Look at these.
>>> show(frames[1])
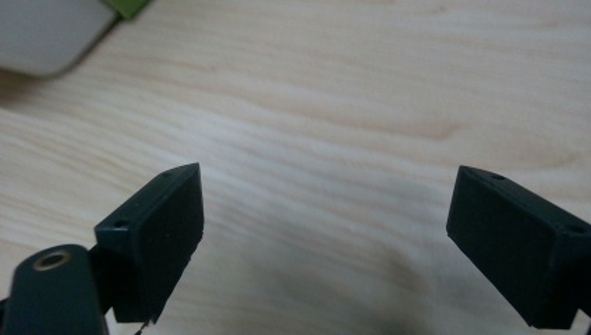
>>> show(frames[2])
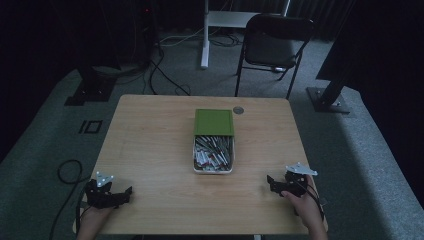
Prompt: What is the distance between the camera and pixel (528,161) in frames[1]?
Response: Roughly 5.4 inches.

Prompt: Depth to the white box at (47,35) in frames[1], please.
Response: Roughly 6.5 inches from the viewpoint.

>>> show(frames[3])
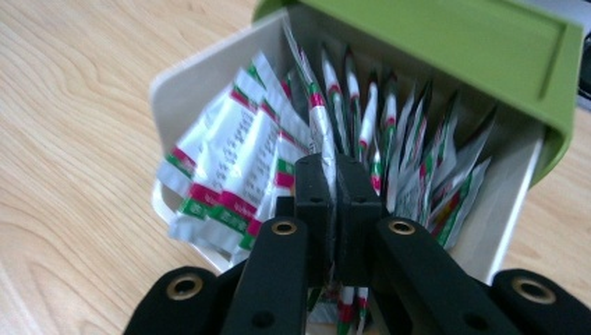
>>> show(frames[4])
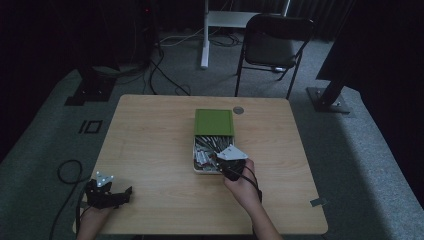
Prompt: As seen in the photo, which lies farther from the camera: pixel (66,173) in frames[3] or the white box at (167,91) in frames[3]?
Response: Pixel (66,173) in frames[3] is the more distant one.

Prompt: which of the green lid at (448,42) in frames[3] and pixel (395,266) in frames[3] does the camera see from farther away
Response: The green lid at (448,42) in frames[3] is more distant.

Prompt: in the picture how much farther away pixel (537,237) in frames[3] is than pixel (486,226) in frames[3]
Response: 5.0 inches.

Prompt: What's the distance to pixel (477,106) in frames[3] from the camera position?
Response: 6.0 inches.

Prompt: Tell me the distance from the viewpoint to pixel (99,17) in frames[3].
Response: Maybe 13.3 inches.

